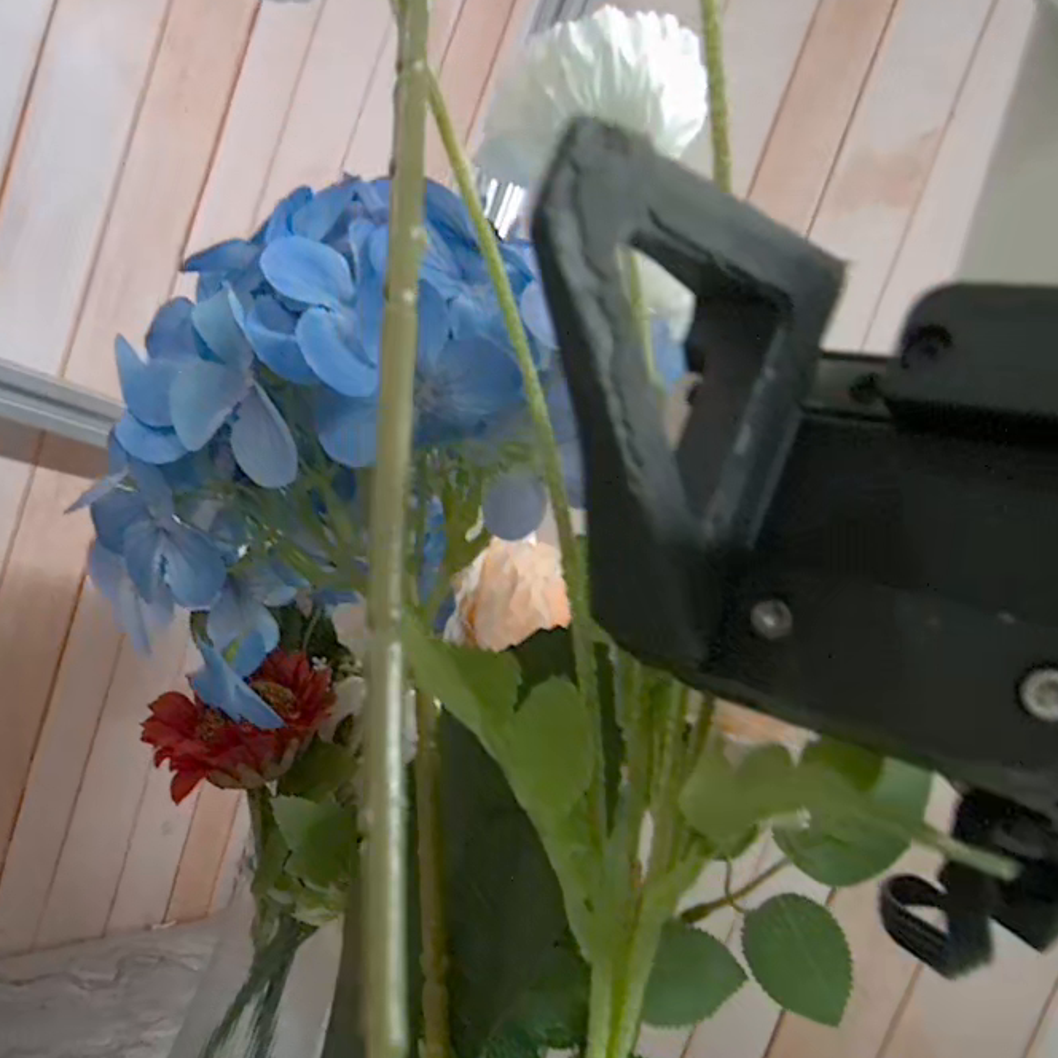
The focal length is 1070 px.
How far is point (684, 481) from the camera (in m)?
0.170
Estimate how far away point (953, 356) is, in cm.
16.3
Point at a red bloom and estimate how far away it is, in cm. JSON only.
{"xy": [217, 751], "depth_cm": 48.5}
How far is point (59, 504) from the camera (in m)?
0.733
